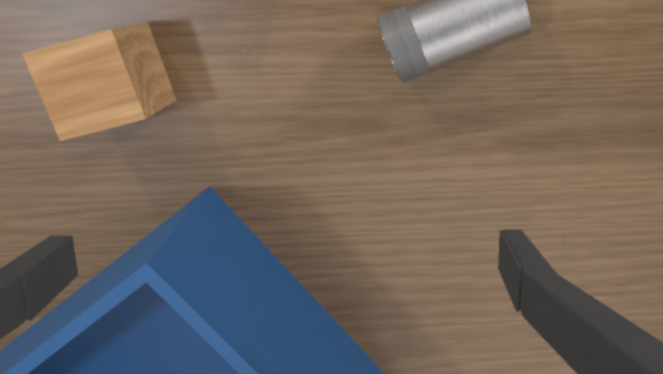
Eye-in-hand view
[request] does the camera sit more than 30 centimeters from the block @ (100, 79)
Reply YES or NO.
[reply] NO.
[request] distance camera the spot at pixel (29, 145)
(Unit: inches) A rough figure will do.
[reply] Around 10 inches.
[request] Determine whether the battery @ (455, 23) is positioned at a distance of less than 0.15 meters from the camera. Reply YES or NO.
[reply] NO.
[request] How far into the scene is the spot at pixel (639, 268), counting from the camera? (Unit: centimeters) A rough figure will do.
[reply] Around 25 centimeters.
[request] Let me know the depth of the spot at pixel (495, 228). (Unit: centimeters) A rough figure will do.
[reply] Around 25 centimeters.
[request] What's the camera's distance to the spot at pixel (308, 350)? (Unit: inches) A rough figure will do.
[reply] Around 9 inches.
